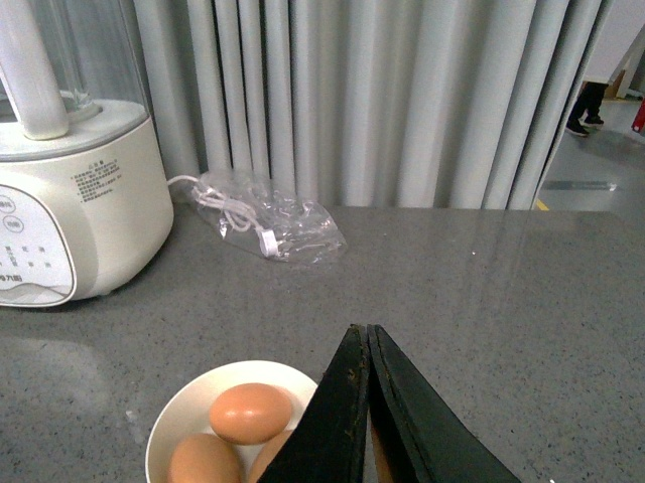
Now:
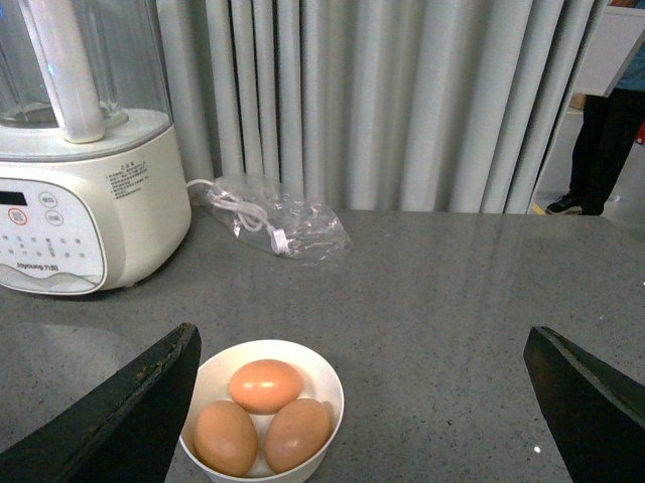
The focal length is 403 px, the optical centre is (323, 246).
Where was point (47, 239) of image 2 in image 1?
[8, 248]
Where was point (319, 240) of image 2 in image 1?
[312, 242]
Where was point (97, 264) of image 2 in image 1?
[65, 273]
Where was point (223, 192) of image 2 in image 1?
[208, 189]
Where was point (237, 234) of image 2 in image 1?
[223, 235]
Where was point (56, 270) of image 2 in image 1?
[20, 280]
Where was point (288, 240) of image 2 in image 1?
[278, 242]
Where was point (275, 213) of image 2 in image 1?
[264, 213]
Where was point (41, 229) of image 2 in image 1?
[0, 237]
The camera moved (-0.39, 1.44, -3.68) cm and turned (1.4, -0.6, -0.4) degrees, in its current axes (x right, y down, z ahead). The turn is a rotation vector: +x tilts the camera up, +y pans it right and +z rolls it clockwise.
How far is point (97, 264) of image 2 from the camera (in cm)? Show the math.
Match in image 1: (65, 273)
Lens distortion: small
Without the rotation = (65, 273) rotated by (-1.4, 0.6, 0.4) degrees = (70, 281)
Shift in x = 70 − 97 = -27 px
Pixels from centre = 70 − 323 = -253 px
Depth = (focal length × move right − pixels from centre × move ahead) / shift = (403 × (-0.39) − (-253) × (-3.68)) / (-27) = (-157.17 − 931.04) / (-27) = -1088.21 / (-27) = 40.3 cm
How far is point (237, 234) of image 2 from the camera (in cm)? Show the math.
Match in image 1: (223, 235)
Lens distortion: small
Without the rotation = (223, 235) rotated by (-1.4, 0.6, 0.4) degrees = (228, 244)
Shift in y = 244 − 234 = 10 px
Pixels from centre = 244 − 246 = -2 px
Depth = (focal length × move down − pixels from centre × move ahead) / shift = (403 × 1.44 − (-2) × (-3.68)) / 10 = (580.32 − 7.36) / 10 = 572.96 / 10 = 57.3 cm
